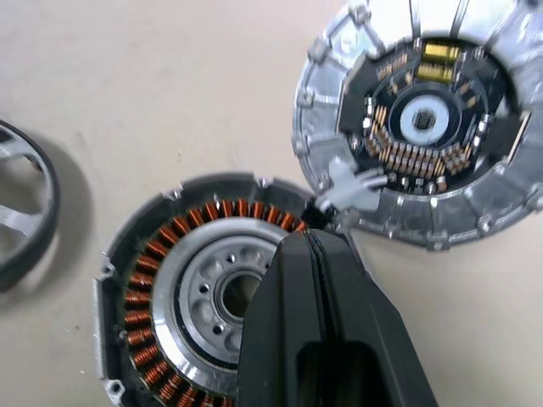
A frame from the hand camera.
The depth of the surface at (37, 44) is 17.4 centimetres.
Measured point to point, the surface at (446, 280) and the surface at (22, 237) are 18.3 centimetres apart.
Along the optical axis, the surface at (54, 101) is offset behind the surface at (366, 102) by 3.8 centimetres.
